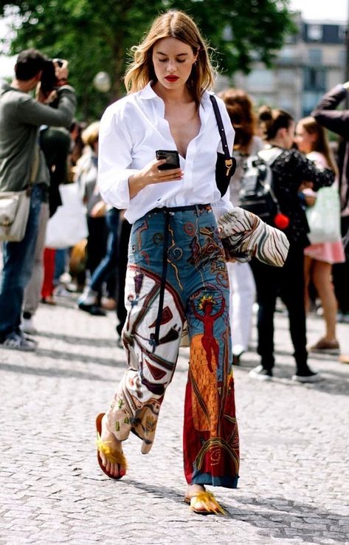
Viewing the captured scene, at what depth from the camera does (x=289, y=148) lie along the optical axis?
48.3ft

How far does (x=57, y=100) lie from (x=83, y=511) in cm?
804

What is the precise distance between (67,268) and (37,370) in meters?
19.4

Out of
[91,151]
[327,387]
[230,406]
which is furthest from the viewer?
[91,151]

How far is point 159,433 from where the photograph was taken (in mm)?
10321

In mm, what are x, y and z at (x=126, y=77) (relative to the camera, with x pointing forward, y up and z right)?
(8091, 788, -194)

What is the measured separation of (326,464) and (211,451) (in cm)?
194

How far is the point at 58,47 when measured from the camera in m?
58.5

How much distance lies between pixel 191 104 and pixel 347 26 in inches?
1266

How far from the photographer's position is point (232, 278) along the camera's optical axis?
51.9 feet

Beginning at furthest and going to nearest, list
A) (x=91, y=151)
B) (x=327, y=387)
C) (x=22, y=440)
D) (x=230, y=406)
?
(x=91, y=151) → (x=327, y=387) → (x=22, y=440) → (x=230, y=406)

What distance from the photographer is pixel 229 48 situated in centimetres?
6202

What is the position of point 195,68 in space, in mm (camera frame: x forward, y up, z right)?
(8033, 818, 86)

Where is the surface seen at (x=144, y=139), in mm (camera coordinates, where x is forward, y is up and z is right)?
(7674, 510, -116)

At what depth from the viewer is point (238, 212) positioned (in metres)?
7.89

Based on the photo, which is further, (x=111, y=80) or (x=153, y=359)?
(x=111, y=80)

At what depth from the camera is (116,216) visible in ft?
67.0

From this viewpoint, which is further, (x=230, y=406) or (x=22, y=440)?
(x=22, y=440)

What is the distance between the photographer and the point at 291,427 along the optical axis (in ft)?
36.3

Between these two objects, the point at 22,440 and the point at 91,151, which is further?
the point at 91,151

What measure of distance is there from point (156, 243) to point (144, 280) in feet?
0.51

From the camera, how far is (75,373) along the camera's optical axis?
1389 centimetres

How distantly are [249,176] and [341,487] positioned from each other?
5810 mm
